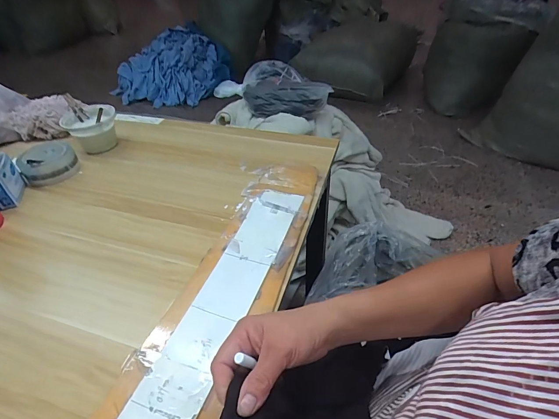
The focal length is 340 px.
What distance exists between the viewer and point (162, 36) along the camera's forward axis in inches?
89.38

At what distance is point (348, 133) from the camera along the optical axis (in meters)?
1.28

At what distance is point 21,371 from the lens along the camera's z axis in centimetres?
39.9

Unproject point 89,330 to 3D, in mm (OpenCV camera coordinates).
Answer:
(-244, 155, 436)

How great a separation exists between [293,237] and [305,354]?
24.4 cm

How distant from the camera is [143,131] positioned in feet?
2.66

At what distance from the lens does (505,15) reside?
1.89 m

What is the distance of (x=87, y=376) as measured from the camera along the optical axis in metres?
0.39

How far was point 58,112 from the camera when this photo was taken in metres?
0.79

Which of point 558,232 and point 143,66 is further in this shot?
point 143,66

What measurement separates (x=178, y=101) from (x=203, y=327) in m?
2.25

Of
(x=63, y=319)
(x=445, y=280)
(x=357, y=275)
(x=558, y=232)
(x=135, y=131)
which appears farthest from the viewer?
(x=357, y=275)

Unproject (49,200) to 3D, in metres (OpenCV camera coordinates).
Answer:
(-0.429, -0.017, 0.633)

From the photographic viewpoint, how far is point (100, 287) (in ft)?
1.58

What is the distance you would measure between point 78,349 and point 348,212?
3.282 feet

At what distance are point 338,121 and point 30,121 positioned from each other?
929 millimetres

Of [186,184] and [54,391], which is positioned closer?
[54,391]

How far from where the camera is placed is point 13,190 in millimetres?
615

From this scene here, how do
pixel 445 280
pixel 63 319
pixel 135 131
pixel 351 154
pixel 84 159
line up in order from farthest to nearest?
pixel 351 154, pixel 135 131, pixel 84 159, pixel 63 319, pixel 445 280

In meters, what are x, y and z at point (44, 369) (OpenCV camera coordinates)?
(-0.276, 0.189, 0.400)

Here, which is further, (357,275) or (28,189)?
(357,275)

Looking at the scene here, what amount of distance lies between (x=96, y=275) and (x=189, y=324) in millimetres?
179

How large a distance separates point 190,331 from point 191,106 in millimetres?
2259
